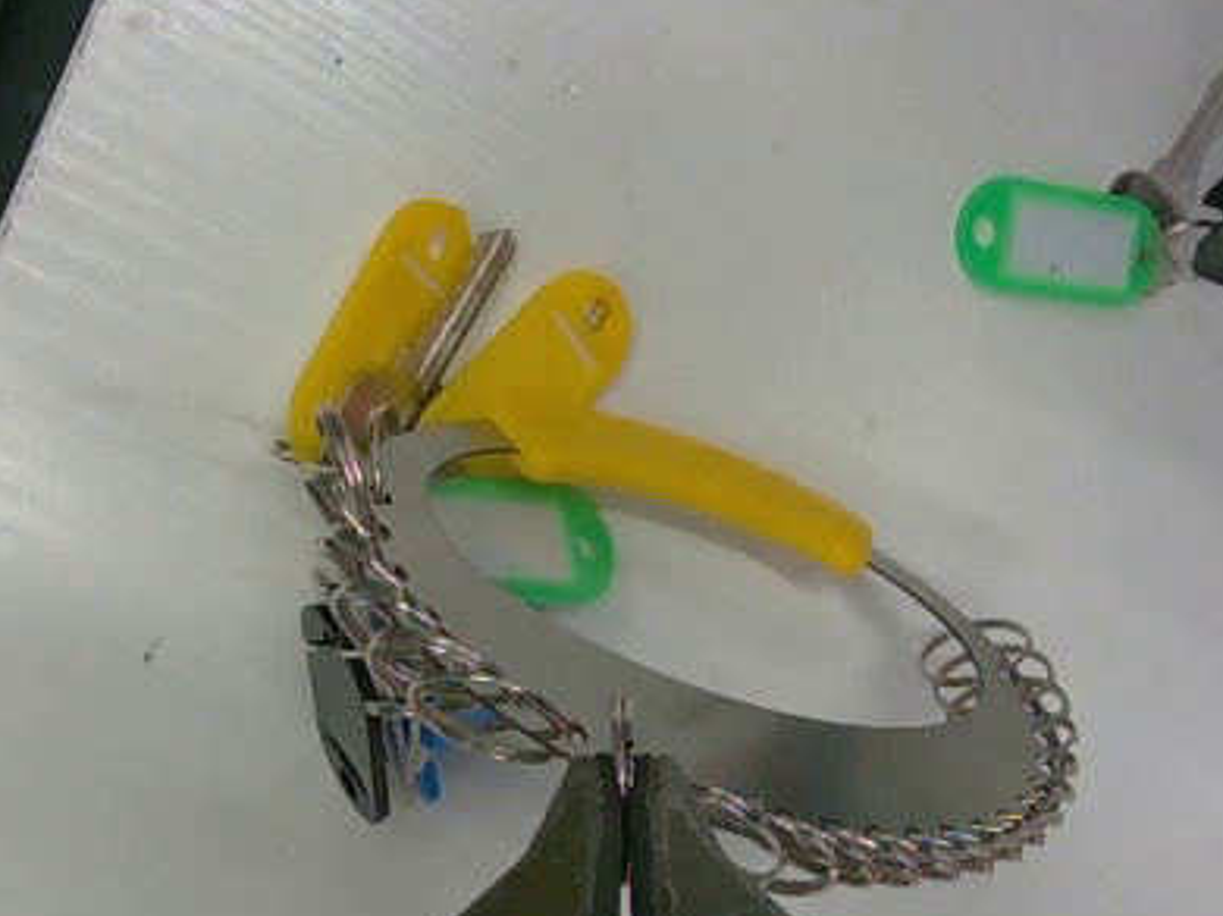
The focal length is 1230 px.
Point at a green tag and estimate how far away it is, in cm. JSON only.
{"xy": [1033, 236], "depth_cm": 24.4}
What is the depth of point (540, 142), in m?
0.205
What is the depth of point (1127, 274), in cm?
25.4
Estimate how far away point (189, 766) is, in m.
0.209
